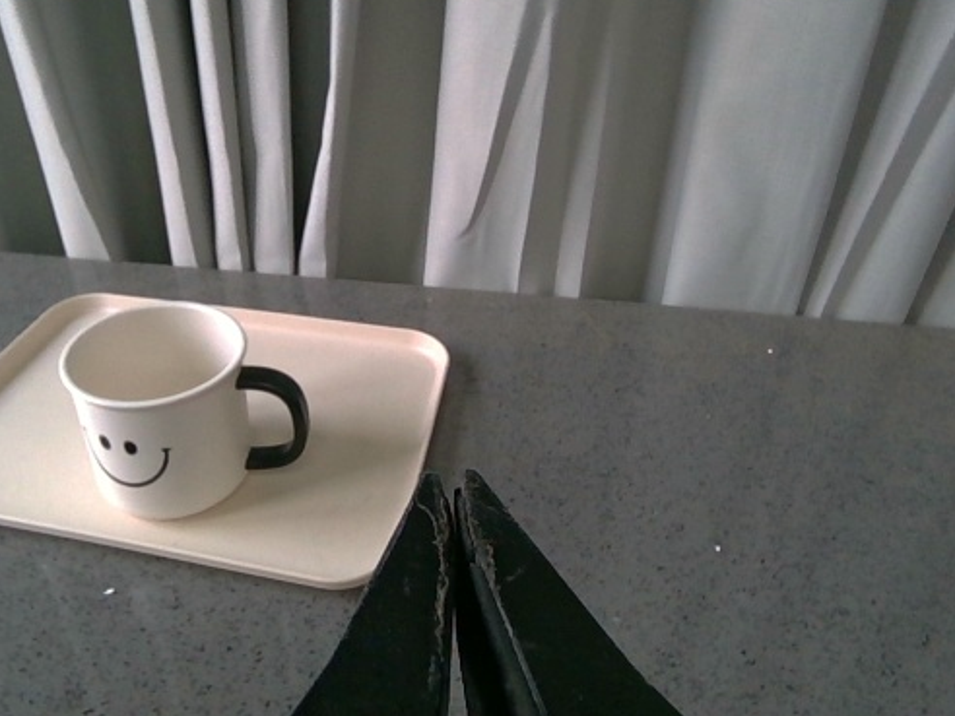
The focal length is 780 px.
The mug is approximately 0.092 m in width.
